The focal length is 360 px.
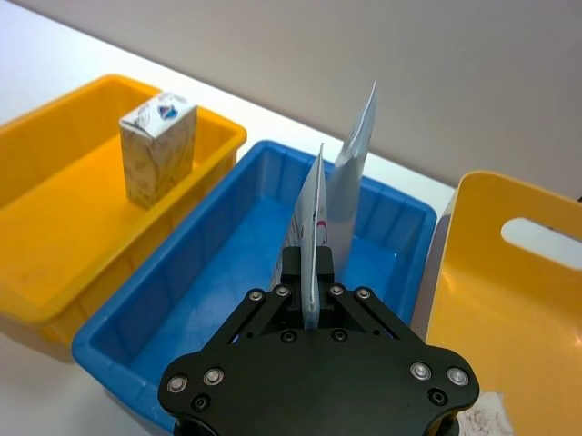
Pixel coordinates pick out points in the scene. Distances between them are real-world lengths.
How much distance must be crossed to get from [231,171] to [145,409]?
0.627 ft

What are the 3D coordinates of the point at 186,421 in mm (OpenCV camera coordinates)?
(-30, 59, 101)

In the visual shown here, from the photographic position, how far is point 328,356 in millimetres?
119

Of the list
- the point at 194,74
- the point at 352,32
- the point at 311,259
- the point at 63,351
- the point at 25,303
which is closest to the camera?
the point at 311,259

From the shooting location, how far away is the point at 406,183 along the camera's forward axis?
46.3 cm

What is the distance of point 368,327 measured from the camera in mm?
135

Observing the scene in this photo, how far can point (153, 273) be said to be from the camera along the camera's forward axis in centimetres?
23.5

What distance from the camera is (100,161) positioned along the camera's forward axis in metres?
0.38

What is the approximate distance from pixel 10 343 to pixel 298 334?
248 millimetres

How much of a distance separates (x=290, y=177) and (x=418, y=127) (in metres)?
0.18

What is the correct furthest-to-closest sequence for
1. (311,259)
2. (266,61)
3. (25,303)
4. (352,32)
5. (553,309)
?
(266,61)
(352,32)
(553,309)
(25,303)
(311,259)

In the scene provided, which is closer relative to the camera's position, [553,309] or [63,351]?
[63,351]

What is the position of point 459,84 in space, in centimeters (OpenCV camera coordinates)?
(17.4, -13.7, 36.9)

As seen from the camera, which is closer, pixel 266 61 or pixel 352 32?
pixel 352 32

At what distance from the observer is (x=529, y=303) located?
336 millimetres

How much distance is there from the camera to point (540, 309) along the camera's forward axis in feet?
1.09

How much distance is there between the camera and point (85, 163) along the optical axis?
0.37m

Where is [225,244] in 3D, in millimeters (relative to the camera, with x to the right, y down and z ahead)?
(-63, 27, 336)

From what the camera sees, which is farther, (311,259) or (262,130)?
(262,130)

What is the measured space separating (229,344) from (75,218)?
27.5cm

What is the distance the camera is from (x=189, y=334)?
0.28 metres

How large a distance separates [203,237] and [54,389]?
14.4 centimetres
